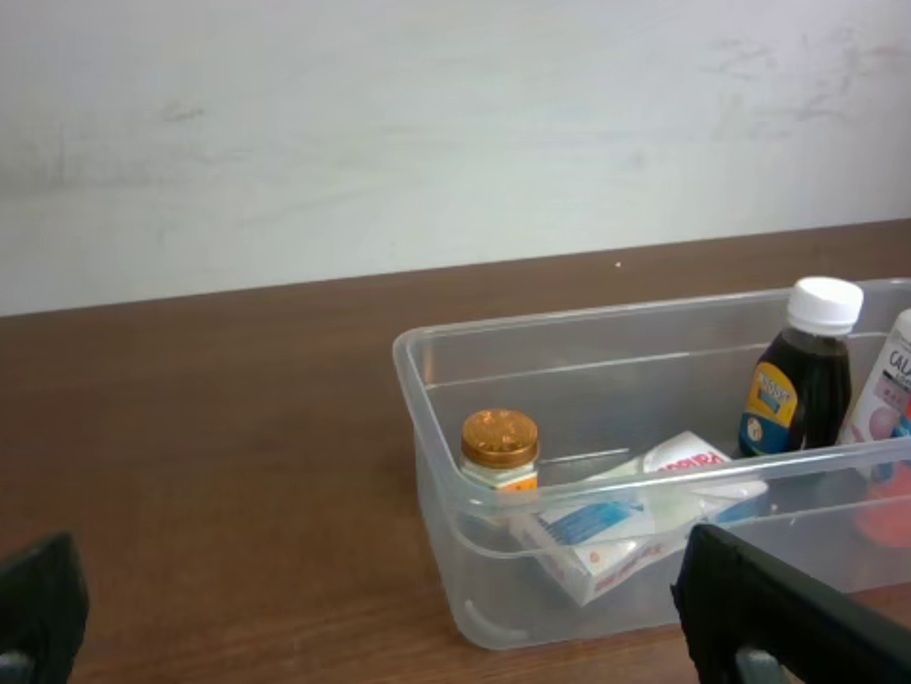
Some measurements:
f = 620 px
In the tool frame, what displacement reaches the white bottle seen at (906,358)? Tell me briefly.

Shift 272 mm right, 75 mm down and 214 mm forward.

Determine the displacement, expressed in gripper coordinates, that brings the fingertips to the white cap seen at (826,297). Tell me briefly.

You'd move 221 mm right, 42 mm down and 216 mm forward.

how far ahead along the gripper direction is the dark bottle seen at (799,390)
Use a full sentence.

Measured along the approach axis, the fingertips are short of the dark bottle seen at (799,390) by 209 mm.

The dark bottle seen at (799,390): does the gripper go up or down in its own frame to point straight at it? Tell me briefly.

Move down.

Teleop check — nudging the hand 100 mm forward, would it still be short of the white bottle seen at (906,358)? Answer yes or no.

yes

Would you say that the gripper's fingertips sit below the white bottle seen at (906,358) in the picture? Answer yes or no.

Yes.

